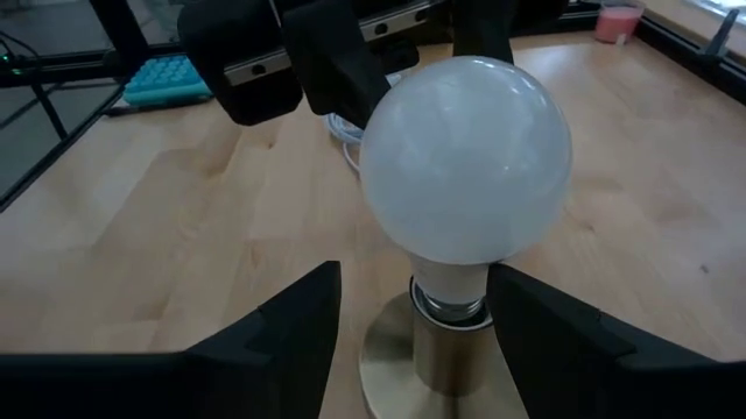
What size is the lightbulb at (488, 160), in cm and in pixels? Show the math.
Physical size ≈ 5.6 cm
Edge pixels: (360, 160), (570, 160)
Apparent size = 570 - 360 = 210 px
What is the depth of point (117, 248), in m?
0.302
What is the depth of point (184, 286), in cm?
26.6
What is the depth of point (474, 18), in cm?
16.5
